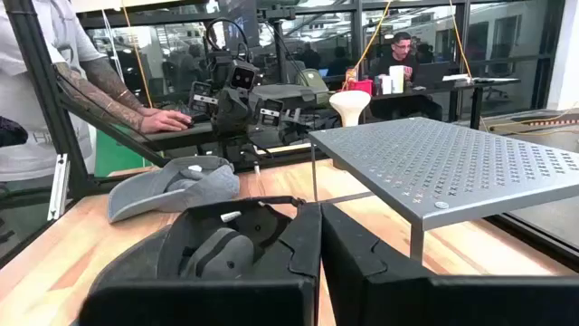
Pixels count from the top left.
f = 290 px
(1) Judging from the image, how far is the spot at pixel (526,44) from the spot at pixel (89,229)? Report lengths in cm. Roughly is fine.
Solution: 563 cm.
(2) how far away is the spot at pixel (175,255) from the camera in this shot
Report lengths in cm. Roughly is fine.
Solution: 40 cm.
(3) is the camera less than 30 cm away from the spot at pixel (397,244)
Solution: No.
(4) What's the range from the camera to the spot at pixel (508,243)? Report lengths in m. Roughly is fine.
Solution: 0.39 m.
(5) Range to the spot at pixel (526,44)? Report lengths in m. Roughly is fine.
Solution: 4.26 m.
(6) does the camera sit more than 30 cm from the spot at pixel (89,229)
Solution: Yes.
